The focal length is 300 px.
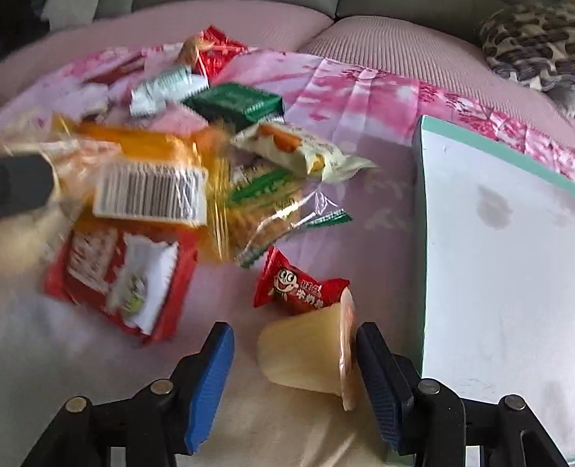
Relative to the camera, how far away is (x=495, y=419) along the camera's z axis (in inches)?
2.28

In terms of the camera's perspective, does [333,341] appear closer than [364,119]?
Yes

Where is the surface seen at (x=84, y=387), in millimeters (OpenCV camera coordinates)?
(-95, 69, 103)

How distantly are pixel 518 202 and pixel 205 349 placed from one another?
24.7cm

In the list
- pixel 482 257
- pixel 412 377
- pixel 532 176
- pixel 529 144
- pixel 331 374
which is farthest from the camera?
pixel 529 144

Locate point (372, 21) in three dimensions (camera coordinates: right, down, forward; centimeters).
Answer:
(21.0, -54.1, 60.9)

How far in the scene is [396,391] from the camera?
0.07 m

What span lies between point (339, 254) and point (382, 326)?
0.145 ft

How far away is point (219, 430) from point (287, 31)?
2.157ft

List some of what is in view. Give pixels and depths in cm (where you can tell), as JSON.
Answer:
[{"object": "teal-rimmed white tray", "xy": [422, 221]}, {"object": "red sachet", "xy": [119, 276], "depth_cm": 11.0}, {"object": "small red candy", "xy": [294, 286], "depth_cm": 13.0}, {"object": "tipped jelly cup", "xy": [311, 355], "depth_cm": 10.2}]

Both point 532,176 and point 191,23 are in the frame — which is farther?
point 191,23

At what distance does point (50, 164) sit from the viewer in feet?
0.24

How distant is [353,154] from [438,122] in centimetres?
7.6

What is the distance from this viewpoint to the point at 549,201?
0.20 metres

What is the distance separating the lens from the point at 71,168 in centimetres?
9.1

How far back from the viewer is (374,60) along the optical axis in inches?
15.23

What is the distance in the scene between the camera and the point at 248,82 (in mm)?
285

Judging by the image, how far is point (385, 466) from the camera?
0.301 ft
